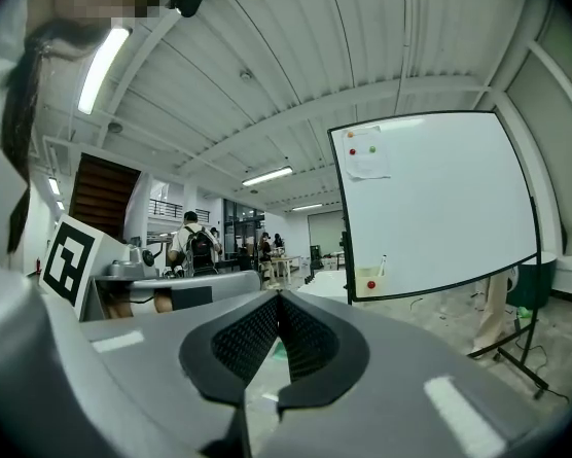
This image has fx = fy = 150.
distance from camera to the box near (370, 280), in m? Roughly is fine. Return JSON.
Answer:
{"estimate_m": 0.60}
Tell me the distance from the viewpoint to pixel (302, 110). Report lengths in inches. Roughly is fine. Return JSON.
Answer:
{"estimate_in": 64}
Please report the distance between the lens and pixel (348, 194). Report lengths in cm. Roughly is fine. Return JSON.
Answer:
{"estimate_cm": 67}
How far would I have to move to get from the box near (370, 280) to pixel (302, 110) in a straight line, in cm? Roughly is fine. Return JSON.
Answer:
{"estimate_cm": 197}
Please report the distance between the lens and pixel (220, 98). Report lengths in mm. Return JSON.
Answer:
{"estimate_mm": 1394}
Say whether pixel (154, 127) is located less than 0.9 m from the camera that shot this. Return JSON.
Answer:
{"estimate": false}
